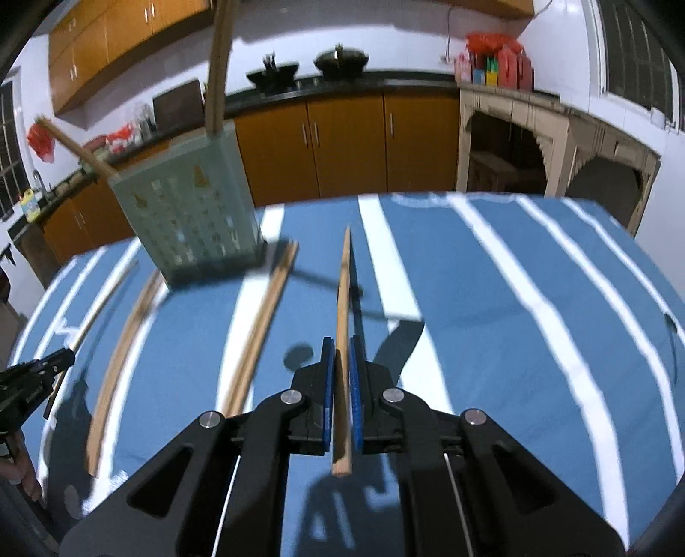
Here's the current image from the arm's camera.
### I'd like the distance from the camera to the surface at (436,114). Use cm.
111.9cm

### I need to know which is nearer the camera, the surface at (523,399) or the surface at (364,57).
The surface at (523,399)

### the depth at the surface at (337,99)? Use cm.
107.4cm

### Please tell me the depth of the surface at (454,408) as seen from the camera. Use cm.
14.7cm

### Can you tell how far the surface at (360,109) is from the camera? Use cm.
111.2cm

### I'd like to know the distance between the surface at (337,99) and the surface at (454,408). Use cm.
133.5cm

### Checking: how far is the surface at (302,314) from my camera right now? Use cm.
22.1cm

### what's the real distance the surface at (360,109) to the surface at (436,114)
Use cm.
39.6cm

